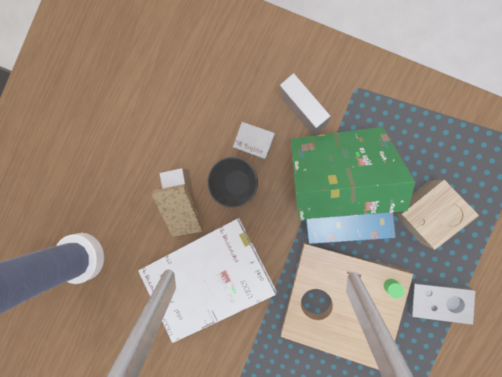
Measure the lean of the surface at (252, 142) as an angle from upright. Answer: 90 degrees
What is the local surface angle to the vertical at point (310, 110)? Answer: 90 degrees
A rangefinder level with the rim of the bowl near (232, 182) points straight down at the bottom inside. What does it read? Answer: 0.04 metres
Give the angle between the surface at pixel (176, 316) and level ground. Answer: 0 degrees
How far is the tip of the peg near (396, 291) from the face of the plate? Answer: 0.02 metres
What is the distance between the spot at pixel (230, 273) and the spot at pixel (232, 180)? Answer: 0.16 metres
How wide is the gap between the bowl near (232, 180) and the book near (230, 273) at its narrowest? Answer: 0.02 metres
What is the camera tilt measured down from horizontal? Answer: 81 degrees
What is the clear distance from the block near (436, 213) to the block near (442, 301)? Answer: 0.06 metres
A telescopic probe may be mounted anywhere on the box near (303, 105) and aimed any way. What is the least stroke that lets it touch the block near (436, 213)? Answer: 0.17 metres
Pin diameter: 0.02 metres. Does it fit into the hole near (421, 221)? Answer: no
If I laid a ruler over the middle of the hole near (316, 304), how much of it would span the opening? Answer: 0.05 metres
